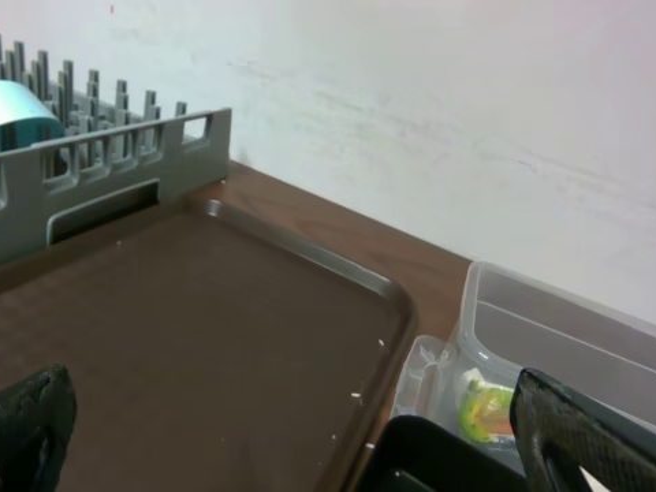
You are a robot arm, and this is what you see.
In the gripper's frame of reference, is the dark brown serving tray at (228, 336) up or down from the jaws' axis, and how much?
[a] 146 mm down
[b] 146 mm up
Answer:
a
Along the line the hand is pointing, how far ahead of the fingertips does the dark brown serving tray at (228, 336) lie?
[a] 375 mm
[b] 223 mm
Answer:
b
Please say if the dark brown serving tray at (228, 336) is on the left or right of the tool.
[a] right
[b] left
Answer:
b
